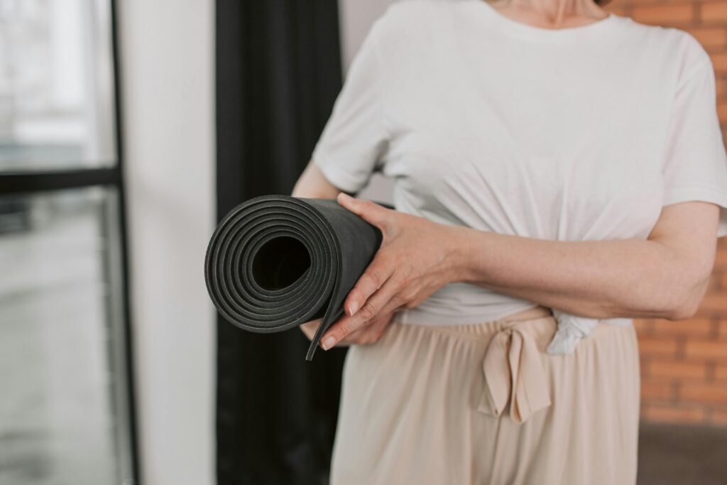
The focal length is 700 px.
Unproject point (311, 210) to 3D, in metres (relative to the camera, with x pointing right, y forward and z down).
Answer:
(-0.05, 0.70, -0.03)

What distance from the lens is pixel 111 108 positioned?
6.64 ft

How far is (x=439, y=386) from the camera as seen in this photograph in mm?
999

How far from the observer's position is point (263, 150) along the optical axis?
221 cm

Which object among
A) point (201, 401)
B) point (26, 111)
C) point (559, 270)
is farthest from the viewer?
point (201, 401)

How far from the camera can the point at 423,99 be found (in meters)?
0.99

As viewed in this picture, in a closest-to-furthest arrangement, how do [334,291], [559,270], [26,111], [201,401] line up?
[334,291] → [559,270] → [26,111] → [201,401]

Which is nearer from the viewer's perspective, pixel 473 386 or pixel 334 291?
pixel 334 291

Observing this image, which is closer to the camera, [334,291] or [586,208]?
[334,291]

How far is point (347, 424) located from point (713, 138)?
0.67m

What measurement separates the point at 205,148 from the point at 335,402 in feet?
3.42

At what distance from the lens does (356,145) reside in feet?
3.44

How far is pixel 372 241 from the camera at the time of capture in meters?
0.78

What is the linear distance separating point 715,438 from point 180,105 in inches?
107

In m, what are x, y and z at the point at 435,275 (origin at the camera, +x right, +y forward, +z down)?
(0.09, 0.84, 0.04)

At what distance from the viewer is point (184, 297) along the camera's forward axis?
6.93 ft

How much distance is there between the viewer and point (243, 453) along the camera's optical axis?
2.21 metres

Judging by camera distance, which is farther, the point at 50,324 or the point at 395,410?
the point at 50,324

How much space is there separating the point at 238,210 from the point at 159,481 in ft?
5.84

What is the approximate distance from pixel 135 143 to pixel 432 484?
4.82ft

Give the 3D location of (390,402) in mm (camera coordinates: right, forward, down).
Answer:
(40, 1021, 233)

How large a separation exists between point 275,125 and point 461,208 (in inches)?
51.6

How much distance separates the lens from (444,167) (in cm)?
96
